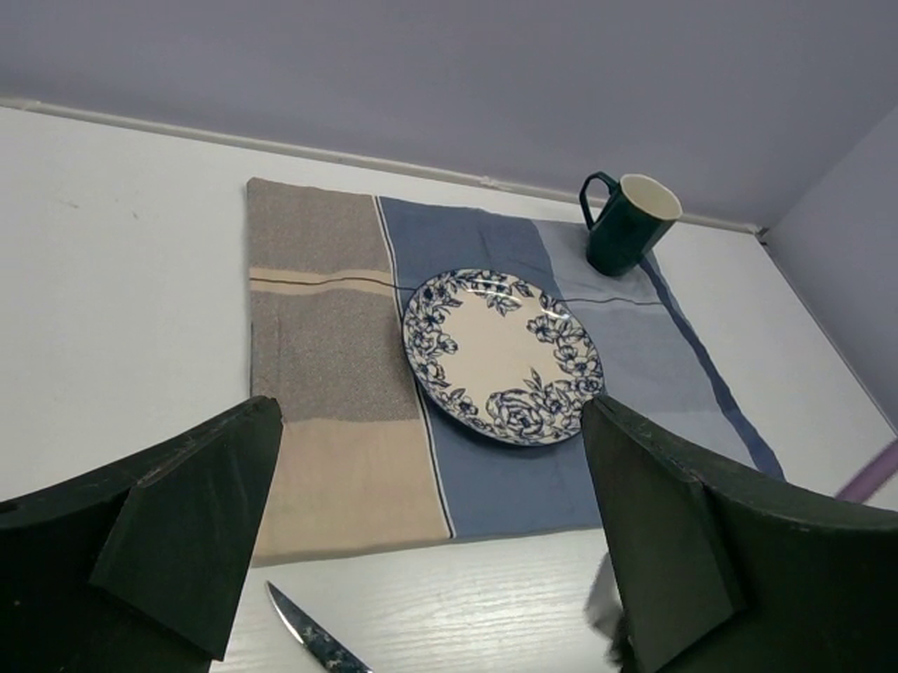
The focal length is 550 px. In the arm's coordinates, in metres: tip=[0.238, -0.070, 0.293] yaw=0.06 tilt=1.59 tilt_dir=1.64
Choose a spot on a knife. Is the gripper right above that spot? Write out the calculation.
Knife: at (323, 645)
Spot straight below the gripper: (307, 638)
Offset right in the image ≈ 0.011 m
Offset up in the image ≈ -0.004 m
Image right, in the arm's axes = (cos(yaw), sin(yaw)) = (cos(0.06), sin(0.06)) = (0.998, 0.060)
Image up, in the arm's axes = (-sin(yaw), cos(yaw)) = (-0.060, 0.998)
Move = offset right × image right + offset up × image up = 0.011 × (0.998, 0.060) + (-0.004) × (-0.060, 0.998) = (0.011, -0.003) m
Goal = tip + move = (0.238, -0.070) + (0.011, -0.003) = (0.249, -0.073) m
Distance to move = √(0.011² + (-0.003)²) = 0.011 m
Lined up (within 0.02 m)? 0.011 < 0.02, so yes
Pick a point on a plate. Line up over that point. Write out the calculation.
Plate: at (500, 354)
Spot straight below the gripper: (307, 638)
Offset right in the image ≈ 0.147 m
Offset up in the image ≈ 0.271 m
Image right, in the arm's axes = (cos(yaw), sin(yaw)) = (cos(0.06), sin(0.06)) = (0.998, 0.060)
Image up, in the arm's axes = (-sin(yaw), cos(yaw)) = (-0.060, 0.998)
Move = offset right × image right + offset up × image up = 0.147 × (0.998, 0.060) + 0.271 × (-0.060, 0.998) = (0.130, 0.279) m
Goal = tip + move = (0.238, -0.070) + (0.130, 0.279) = (0.368, 0.209) m
Distance to move = √(0.130² + 0.279²) = 0.308 m
Lined up to begin with (within 0.02 m)? 0.308 ≥ 0.02, so no
